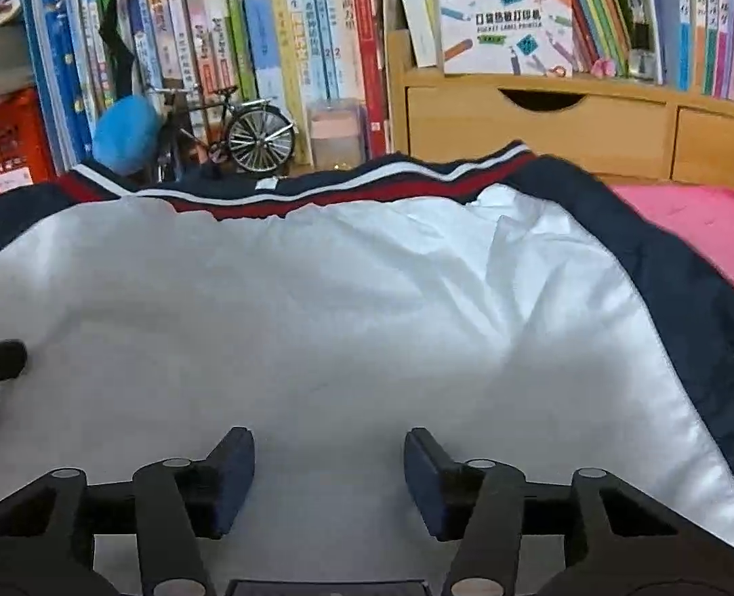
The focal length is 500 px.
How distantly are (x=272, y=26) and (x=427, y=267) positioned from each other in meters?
0.35

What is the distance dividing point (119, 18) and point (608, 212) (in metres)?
0.46

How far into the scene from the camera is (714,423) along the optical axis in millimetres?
121

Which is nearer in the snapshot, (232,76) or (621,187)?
(621,187)

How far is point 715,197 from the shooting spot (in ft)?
1.15

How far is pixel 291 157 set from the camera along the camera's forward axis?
462 mm

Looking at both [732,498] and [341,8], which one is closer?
[732,498]

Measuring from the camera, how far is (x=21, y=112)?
0.41 metres

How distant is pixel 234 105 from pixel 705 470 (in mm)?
461

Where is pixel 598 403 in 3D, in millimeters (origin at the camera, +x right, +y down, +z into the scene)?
(71, 31, 141)

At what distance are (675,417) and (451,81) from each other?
1.085ft

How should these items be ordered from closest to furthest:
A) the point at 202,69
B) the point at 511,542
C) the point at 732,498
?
the point at 511,542 → the point at 732,498 → the point at 202,69

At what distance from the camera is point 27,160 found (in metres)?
0.44

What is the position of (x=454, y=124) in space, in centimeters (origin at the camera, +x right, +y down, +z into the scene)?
(7.3, -14.3, 39.7)

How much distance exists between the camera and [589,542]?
0.206 feet

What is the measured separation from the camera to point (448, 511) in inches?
3.52

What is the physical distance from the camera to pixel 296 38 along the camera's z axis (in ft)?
1.38

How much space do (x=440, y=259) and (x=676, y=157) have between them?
30.7cm

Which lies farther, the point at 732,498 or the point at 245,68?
the point at 245,68

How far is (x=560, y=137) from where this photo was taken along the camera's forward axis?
383 mm

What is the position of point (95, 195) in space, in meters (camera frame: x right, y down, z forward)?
(-0.174, -0.069, 0.292)

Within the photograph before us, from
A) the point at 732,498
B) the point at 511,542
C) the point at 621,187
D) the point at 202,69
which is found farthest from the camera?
the point at 202,69

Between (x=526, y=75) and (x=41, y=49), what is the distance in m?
0.46
